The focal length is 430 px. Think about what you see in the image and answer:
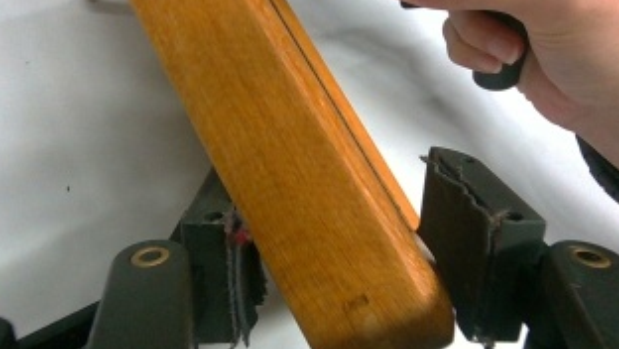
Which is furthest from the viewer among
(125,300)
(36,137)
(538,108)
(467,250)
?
(538,108)

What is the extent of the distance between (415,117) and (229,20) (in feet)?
0.569

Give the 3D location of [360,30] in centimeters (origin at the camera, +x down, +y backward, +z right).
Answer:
(-8.5, -25.2, 3.0)

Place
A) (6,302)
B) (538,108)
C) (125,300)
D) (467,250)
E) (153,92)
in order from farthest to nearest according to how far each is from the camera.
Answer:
(538,108) > (153,92) > (6,302) > (467,250) > (125,300)

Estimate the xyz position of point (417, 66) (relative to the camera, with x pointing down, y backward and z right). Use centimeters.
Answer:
(-6.7, -26.5, 6.7)

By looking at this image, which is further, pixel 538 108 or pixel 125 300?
pixel 538 108

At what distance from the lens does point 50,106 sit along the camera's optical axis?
142mm

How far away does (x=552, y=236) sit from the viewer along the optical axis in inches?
9.88

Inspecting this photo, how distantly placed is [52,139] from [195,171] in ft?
0.155

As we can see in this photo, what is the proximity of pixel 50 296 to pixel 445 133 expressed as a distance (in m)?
0.205

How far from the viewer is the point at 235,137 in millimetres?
82

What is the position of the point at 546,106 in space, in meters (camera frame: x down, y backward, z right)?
(-0.033, -0.206, 0.113)

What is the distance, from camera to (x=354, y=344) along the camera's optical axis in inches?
3.09

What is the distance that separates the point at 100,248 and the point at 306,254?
8.2cm

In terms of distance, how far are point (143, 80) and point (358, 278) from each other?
12.5 cm

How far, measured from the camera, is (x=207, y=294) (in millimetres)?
78

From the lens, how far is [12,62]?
0.142 meters

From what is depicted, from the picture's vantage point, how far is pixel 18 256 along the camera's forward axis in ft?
0.390

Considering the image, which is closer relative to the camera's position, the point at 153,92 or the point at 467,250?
the point at 467,250

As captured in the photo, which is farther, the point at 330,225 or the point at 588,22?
the point at 588,22

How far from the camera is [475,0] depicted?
0.153m

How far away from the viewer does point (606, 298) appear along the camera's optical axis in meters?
0.061

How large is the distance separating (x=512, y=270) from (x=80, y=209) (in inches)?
4.77
